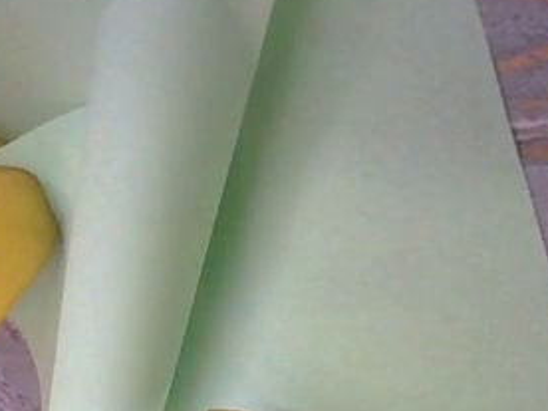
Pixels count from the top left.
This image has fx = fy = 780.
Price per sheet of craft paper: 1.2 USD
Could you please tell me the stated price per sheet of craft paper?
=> 1.2 USD
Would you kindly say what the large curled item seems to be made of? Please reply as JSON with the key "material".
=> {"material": "paper or thin card"}
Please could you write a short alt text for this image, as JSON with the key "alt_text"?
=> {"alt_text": "Close-up of a curled pale green sheet over a purplish patterned surface, with something yellow at the left edge"}
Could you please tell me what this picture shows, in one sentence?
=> A close-up of pale green, paper-like sheet material, partly curled over, with a yellow object at the left edge and a purplish patterned surface with orange marks behind it.
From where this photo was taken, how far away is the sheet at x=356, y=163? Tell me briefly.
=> 8 centimeters or so.
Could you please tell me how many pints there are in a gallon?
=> 8 pints
